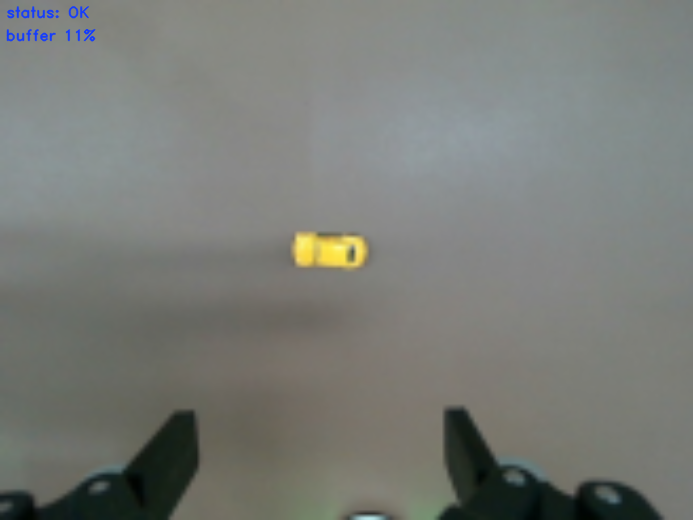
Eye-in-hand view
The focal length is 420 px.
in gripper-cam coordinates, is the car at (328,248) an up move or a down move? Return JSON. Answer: {"answer": "up"}
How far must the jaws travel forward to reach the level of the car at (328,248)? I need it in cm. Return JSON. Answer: {"answer_cm": 43.4}
